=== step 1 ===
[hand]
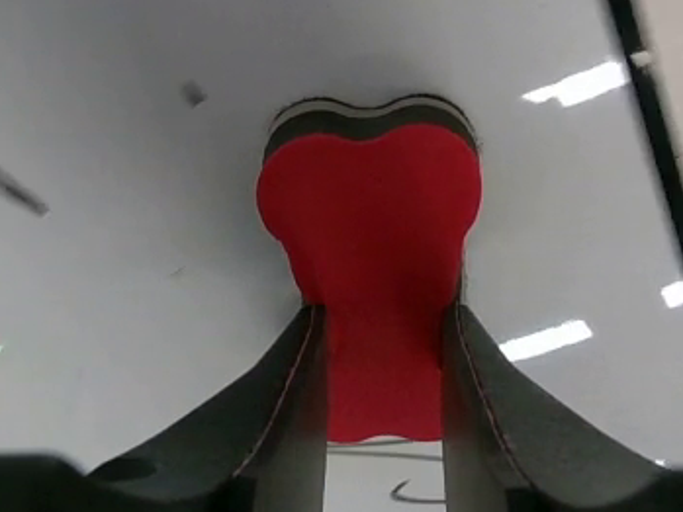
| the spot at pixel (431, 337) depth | 0.152 m |
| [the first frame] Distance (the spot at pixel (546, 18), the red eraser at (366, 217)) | 0.048 m |
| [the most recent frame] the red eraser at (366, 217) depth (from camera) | 0.138 m |
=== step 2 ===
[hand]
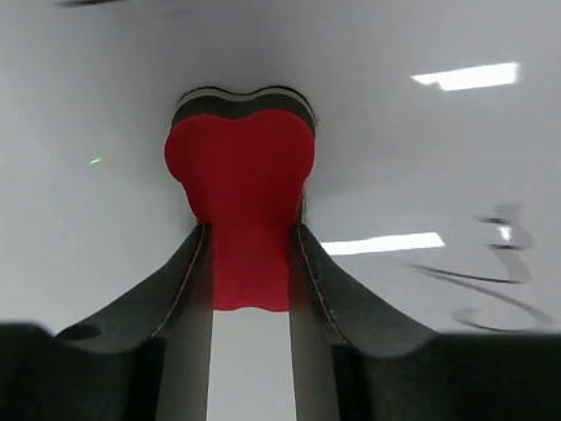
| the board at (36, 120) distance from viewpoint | 0.148 m |
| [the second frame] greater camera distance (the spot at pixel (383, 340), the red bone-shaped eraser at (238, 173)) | The red bone-shaped eraser at (238, 173) |
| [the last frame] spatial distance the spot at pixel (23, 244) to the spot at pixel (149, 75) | 0.088 m |
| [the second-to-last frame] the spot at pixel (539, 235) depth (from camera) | 0.157 m |
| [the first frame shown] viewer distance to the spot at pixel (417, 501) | 0.203 m |
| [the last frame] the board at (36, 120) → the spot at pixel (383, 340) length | 0.125 m |
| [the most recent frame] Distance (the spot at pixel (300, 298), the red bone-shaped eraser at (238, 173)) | 0.044 m |
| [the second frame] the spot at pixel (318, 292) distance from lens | 0.095 m |
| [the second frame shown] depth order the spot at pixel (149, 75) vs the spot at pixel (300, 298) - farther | The spot at pixel (149, 75) |
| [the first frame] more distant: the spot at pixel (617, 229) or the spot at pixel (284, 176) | The spot at pixel (617, 229) |
